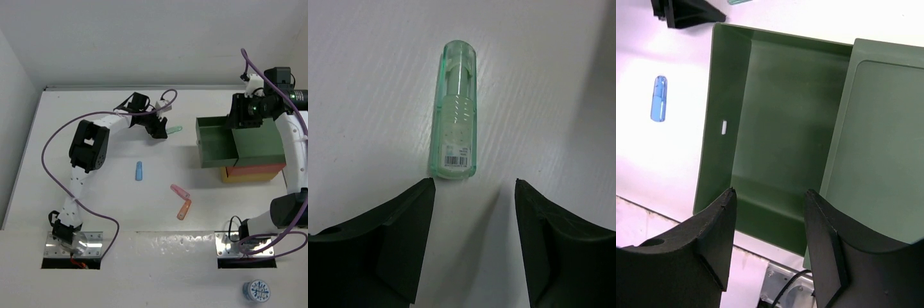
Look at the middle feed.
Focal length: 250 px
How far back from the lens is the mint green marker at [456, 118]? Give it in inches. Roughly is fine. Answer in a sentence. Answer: Along the camera's viewing axis, the mint green marker at [456, 118] is 6 inches out.
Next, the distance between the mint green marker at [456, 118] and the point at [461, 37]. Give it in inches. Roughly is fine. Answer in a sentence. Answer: A straight line from the mint green marker at [456, 118] to the point at [461, 37] would be 2 inches long.
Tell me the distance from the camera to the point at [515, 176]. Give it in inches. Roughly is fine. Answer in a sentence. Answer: The distance from the camera to the point at [515, 176] is 6 inches.
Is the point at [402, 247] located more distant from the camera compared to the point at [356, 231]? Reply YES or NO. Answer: YES
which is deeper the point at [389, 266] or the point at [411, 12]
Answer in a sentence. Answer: Of the two, the point at [389, 266] and the point at [411, 12], the farther is the point at [411, 12].
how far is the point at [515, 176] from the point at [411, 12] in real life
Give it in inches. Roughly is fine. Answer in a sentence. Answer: The direct distance between the point at [411, 12] and the point at [515, 176] works out to 5 inches.
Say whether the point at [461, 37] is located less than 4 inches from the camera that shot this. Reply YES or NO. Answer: NO
